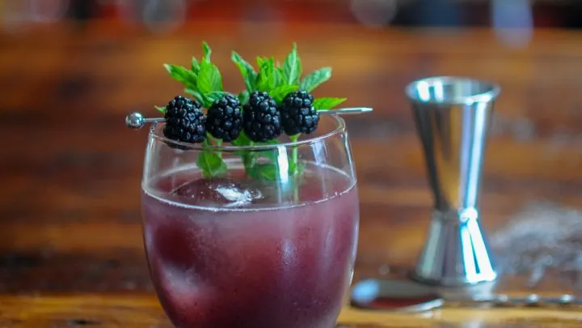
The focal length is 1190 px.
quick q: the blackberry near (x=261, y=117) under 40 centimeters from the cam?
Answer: No
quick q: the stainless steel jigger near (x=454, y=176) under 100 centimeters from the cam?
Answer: Yes
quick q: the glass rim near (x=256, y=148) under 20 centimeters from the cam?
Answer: No
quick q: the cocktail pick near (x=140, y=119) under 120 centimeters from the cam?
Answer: Yes
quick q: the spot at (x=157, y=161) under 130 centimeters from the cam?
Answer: Yes
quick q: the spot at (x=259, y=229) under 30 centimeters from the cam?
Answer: No
